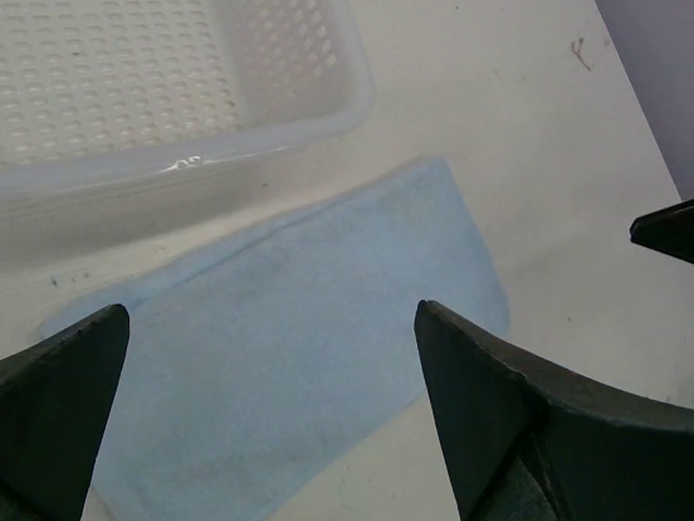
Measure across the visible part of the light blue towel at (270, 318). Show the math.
Actual size ≈ 17.3 cm
Edges: (235, 235), (330, 461)
Size in the image = √((330 − 235)² + (461 − 235)²) = 245 px
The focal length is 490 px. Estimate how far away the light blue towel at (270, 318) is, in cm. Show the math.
Depth = focal length × actual size ÷ size in the image = 490 × 17.3 ÷ 245 = 34.6 cm
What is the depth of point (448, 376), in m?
0.119
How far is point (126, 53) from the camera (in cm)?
34.4
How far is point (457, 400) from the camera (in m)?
0.113
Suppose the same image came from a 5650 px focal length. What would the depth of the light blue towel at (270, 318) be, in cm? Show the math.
Depth = focal length × actual size ÷ size in the image = 5650 × 17.3 ÷ 245 = 399.0 cm
